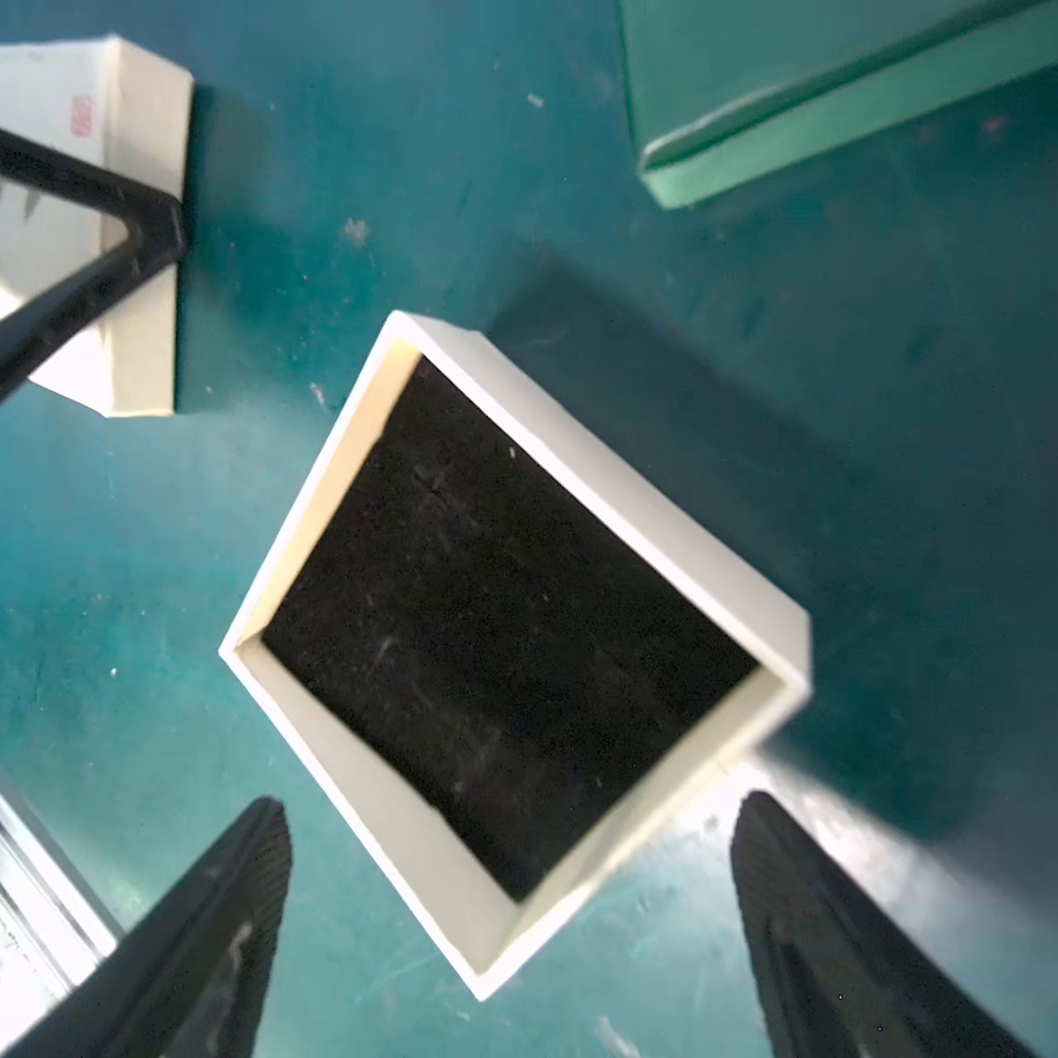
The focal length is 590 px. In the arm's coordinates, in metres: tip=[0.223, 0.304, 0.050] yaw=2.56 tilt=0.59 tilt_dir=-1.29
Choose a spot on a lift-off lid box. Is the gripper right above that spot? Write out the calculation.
Lift-off lid box: pixel (659, 540)
Going straight down, the gripper lands at: (562, 766)
Error right in the picture ≈ 0.020 m
Error up in the picture ≈ 0.046 m
Picture right, in the arm's axes = (cos(yaw), sin(yaw)) = (cos(2.56), sin(2.56)) = (-0.836, 0.549)
Picture up, in the arm's axes = (-sin(yaw), cos(yaw)) = (-0.549, -0.836)
Move = error right × picture right + error up × picture up = 0.020 × (-0.836, 0.549) + 0.046 × (-0.549, -0.836) = (-0.042, -0.027) m
New position = tip + move = (0.223, 0.304) + (-0.042, -0.027) = (0.181, 0.277) m
Distance to move = √((-0.042)² + (-0.027)²) = 0.050 m
Lined up (within 0.02 m)? 0.050 ≥ 0.02, so no
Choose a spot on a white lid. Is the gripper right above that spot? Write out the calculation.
White lid: pixel (145, 345)
Going straight down, the gripper lands at: (562, 766)
Error right in the picture ≈ -0.128 m
Error up in the picture ≈ 0.087 m
Picture right, in the arm's axes = (cos(yaw), sin(yaw)) = (cos(2.56), sin(2.56)) = (-0.836, 0.549)
Picture up, in the arm's axes = (-sin(yaw), cos(yaw)) = (-0.549, -0.836)
Move = error right × picture right + error up × picture up = -0.128 × (-0.836, 0.549) + 0.087 × (-0.549, -0.836) = (0.059, -0.143) m
New position = tip + move = (0.223, 0.304) + (0.059, -0.143) = (0.282, 0.161) m
Distance to move = √(0.059² + (-0.143)²) = 0.155 m
Lined up (within 0.02 m)? 0.155 ≥ 0.02, so no
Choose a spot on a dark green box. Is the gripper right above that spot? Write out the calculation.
Dark green box: pixel (842, 82)
Going straight down, the gripper lands at: (562, 766)
Error right in the picture ≈ 0.043 m
Error up in the picture ≈ 0.101 m
Picture right, in the arm's axes = (cos(yaw), sin(yaw)) = (cos(2.56), sin(2.56)) = (-0.836, 0.549)
Picture up, in the arm's axes = (-sin(yaw), cos(yaw)) = (-0.549, -0.836)
Move = error right × picture right + error up × picture up = 0.043 × (-0.836, 0.549) + 0.101 × (-0.549, -0.836) = (-0.091, -0.061) m
New position = tip + move = (0.223, 0.304) + (-0.091, -0.061) = (0.132, 0.243) m
Distance to move = √((-0.091)² + (-0.061)²) = 0.110 m
Lined up (within 0.02 m)? 0.110 ≥ 0.02, so no
